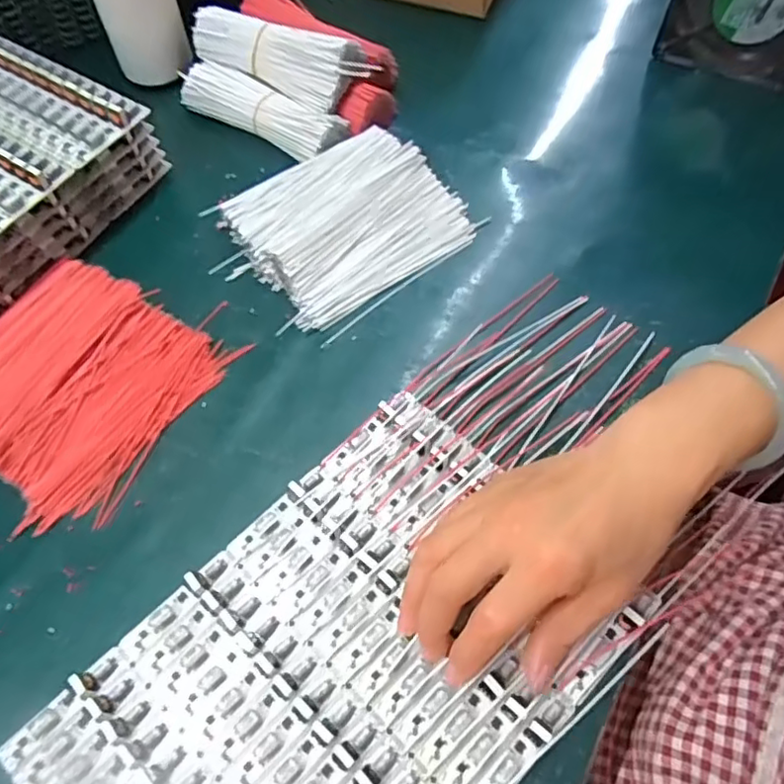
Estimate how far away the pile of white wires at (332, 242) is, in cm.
45.3
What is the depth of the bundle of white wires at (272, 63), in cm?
49.1
